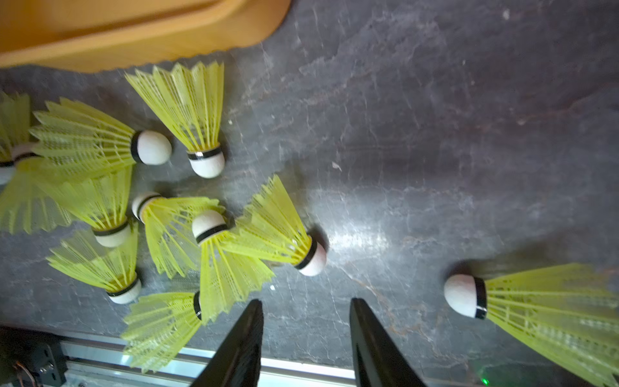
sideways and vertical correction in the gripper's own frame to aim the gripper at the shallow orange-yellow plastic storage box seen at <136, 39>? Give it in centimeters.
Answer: 9 centimeters left; 10 centimeters up
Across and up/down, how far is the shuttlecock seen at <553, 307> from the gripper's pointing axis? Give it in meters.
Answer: 0.15 meters right; 0.03 meters down
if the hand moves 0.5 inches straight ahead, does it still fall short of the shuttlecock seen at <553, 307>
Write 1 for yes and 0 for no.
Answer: 1
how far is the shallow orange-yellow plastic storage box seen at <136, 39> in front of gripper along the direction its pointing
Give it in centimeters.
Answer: 8 centimeters
